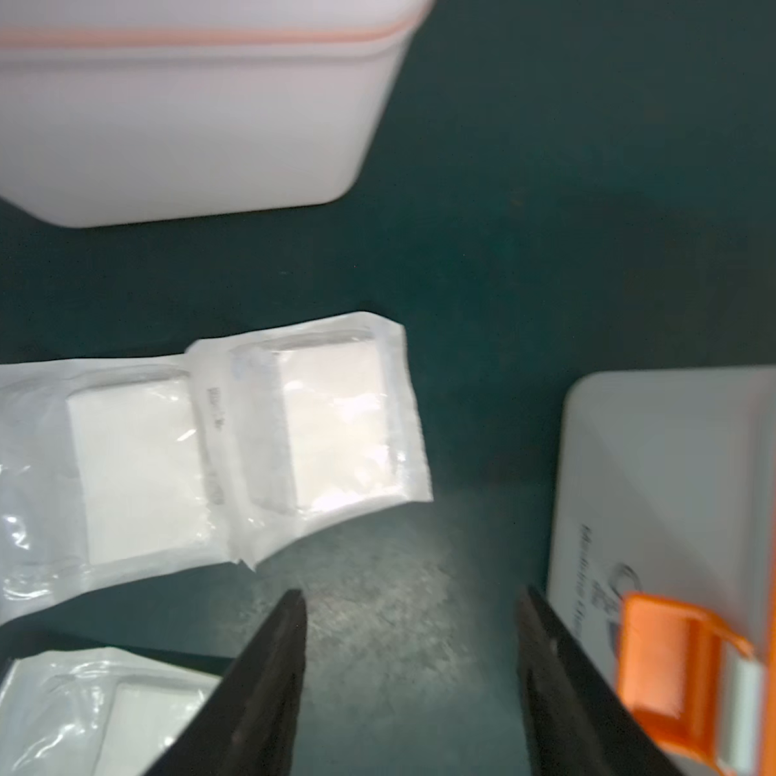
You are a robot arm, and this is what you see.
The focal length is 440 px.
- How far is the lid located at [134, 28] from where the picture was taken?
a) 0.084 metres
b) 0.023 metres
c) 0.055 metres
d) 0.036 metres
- a)
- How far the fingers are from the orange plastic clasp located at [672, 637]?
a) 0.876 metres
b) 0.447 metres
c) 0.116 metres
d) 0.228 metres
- c)
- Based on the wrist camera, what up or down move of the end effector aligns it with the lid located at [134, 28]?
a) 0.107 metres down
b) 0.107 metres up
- b)
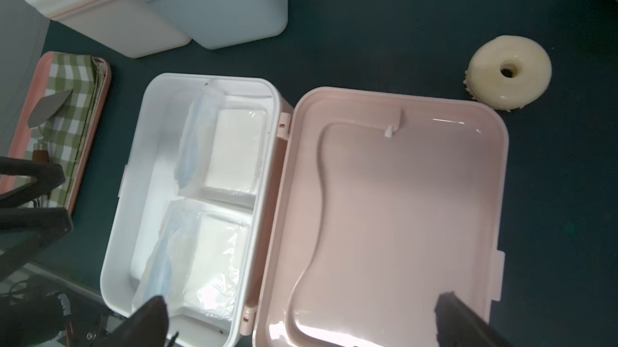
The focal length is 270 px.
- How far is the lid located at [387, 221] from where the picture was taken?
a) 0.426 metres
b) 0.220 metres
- b)
